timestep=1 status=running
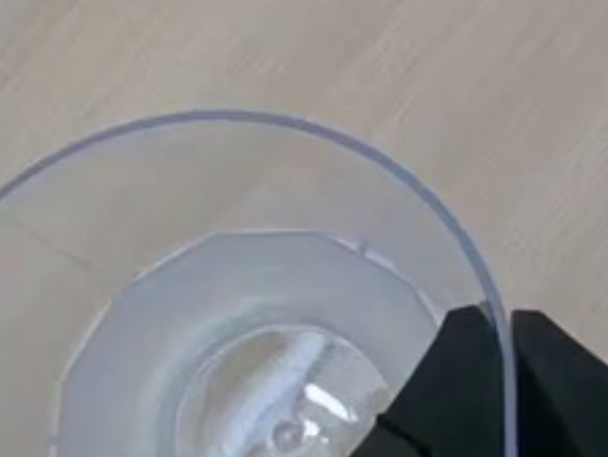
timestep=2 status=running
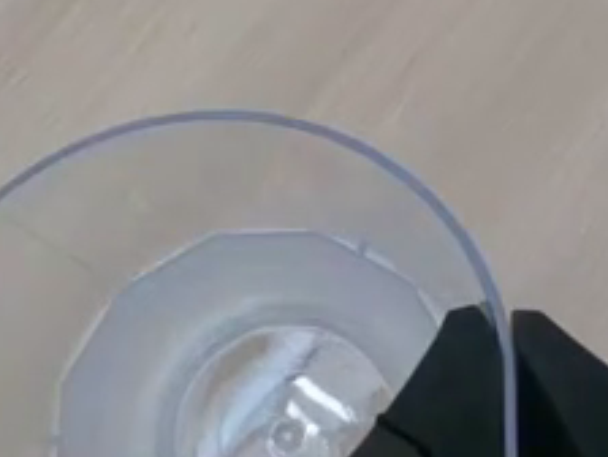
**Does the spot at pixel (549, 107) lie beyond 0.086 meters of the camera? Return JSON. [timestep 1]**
{"result": true}

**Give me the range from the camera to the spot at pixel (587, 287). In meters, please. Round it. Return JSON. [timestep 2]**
{"result_m": 0.19}

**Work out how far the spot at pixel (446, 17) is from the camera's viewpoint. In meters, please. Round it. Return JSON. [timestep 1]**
{"result_m": 0.22}

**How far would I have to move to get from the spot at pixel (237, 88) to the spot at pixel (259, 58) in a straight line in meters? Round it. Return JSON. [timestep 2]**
{"result_m": 0.01}

